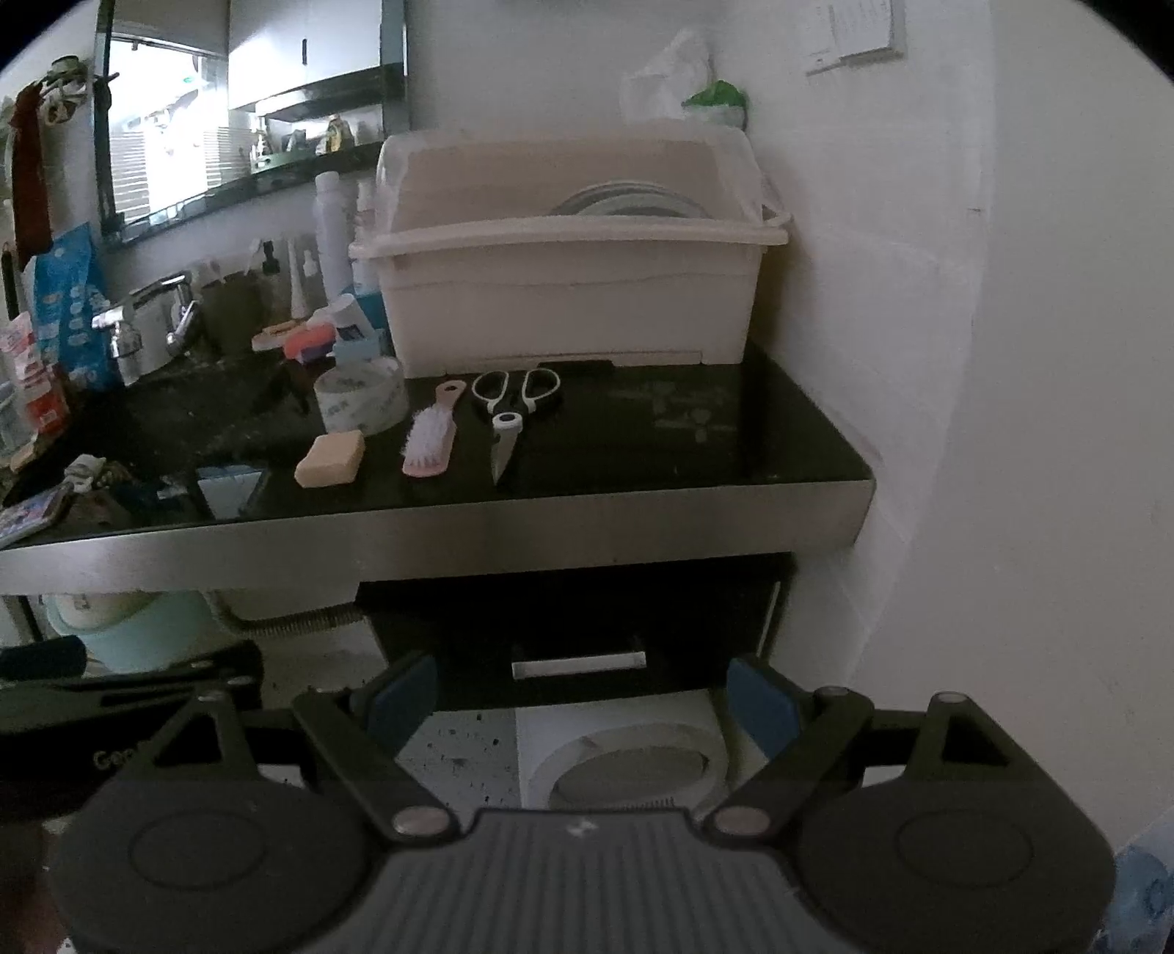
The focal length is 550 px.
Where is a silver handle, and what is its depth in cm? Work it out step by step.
Location: (579, 665)
Edge pixels: (512, 671), (646, 659)
Size in pixels = √((646 − 512)² + (671 − 659)²) = 135 px
True size ≈ 14.5 cm
Distance = focal length × true size / size in pixels = 550 × 14.5 / 135 = 59.1 cm
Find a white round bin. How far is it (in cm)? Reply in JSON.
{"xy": [630, 764], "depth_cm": 73.0}
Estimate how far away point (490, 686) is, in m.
0.61
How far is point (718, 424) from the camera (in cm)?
45.8
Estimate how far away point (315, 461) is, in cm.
38.6
